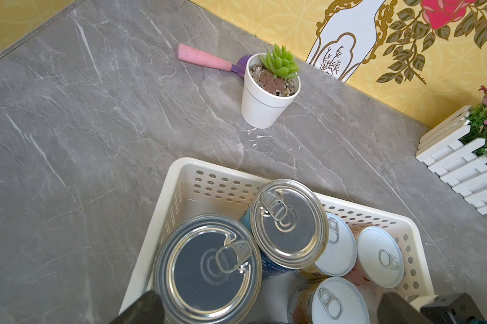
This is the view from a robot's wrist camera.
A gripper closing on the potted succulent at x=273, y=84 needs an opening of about 9 cm.
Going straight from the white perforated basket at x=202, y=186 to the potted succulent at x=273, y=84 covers 19 cm.
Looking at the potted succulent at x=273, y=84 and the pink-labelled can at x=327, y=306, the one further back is the potted succulent.
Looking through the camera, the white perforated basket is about 29 cm away.
